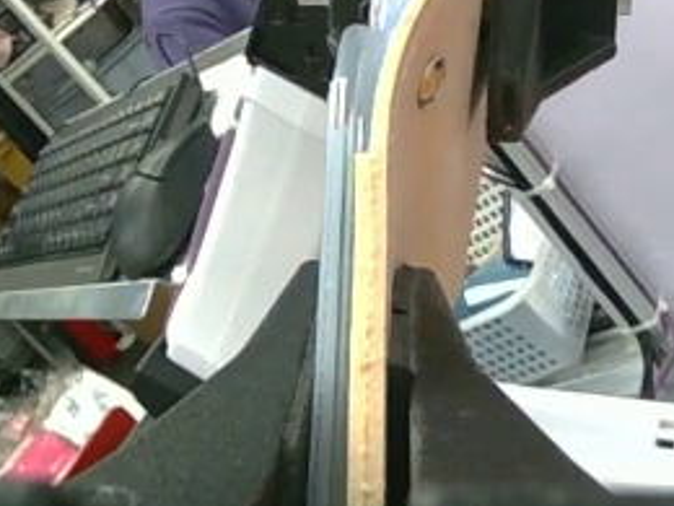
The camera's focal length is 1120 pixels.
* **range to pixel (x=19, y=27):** 170.2 inches
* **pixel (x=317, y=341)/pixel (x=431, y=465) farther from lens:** pixel (x=317, y=341)
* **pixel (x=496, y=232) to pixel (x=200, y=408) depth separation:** 34.8 inches
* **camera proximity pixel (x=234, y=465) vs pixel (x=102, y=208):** pixel (x=234, y=465)
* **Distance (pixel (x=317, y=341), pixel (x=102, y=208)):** 24.4 inches
